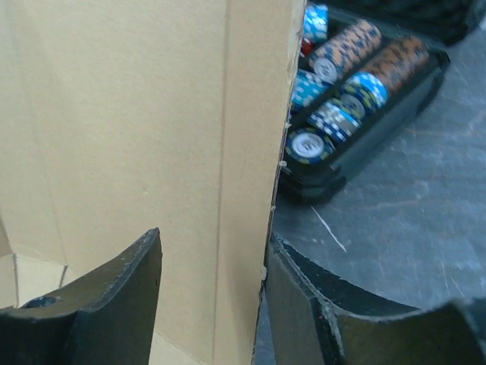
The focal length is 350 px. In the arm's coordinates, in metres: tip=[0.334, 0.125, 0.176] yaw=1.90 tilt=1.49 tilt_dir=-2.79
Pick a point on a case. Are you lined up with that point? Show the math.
Case: at (440, 22)
Where the gripper would land if it went straight down: (257, 331)
Offset right in the image ≈ 0.206 m
Offset up in the image ≈ 0.262 m
Image right, in the arm's axes = (cos(yaw), sin(yaw)) = (cos(1.90), sin(1.90)) = (-0.323, 0.946)
Image up, in the arm's axes = (-sin(yaw), cos(yaw)) = (-0.946, -0.323)
Move = offset right × image right + offset up × image up = 0.206 × (-0.323, 0.946) + 0.262 × (-0.946, -0.323) = (-0.314, 0.110) m
Target = tip + move = (0.334, 0.125) + (-0.314, 0.110) = (0.020, 0.235) m
Length of the move = √((-0.314)² + 0.110²) = 0.333 m
Lined up (within 0.02 m)? 0.333 ≥ 0.02, so no
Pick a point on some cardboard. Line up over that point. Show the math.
Cardboard: at (78, 117)
Where the gripper would land if it went straight down: (257, 331)
Offset right in the image ≈ -0.078 m
Offset up in the image ≈ 0.084 m
Image right, in the arm's axes = (cos(yaw), sin(yaw)) = (cos(1.90), sin(1.90)) = (-0.323, 0.946)
Image up, in the arm's axes = (-sin(yaw), cos(yaw)) = (-0.946, -0.323)
Move = offset right × image right + offset up × image up = -0.078 × (-0.323, 0.946) + 0.084 × (-0.946, -0.323) = (-0.054, -0.101) m
Target = tip + move = (0.334, 0.125) + (-0.054, -0.101) = (0.280, 0.024) m
Length of the move = √((-0.054)² + (-0.101)²) = 0.115 m
Lined up already (within 0.02 m)? 0.115 ≥ 0.02, so no
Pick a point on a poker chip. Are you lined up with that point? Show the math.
Poker chip: at (310, 148)
Where the gripper would land if it went straight down: (257, 331)
Offset right in the image ≈ 0.064 m
Offset up in the image ≈ 0.140 m
Image right, in the arm's axes = (cos(yaw), sin(yaw)) = (cos(1.90), sin(1.90)) = (-0.323, 0.946)
Image up, in the arm's axes = (-sin(yaw), cos(yaw)) = (-0.946, -0.323)
Move = offset right × image right + offset up × image up = 0.064 × (-0.323, 0.946) + 0.140 × (-0.946, -0.323) = (-0.153, 0.015) m
Target = tip + move = (0.334, 0.125) + (-0.153, 0.015) = (0.181, 0.140) m
Length of the move = √((-0.153)² + 0.015²) = 0.154 m
Lined up (within 0.02 m)? 0.154 ≥ 0.02, so no
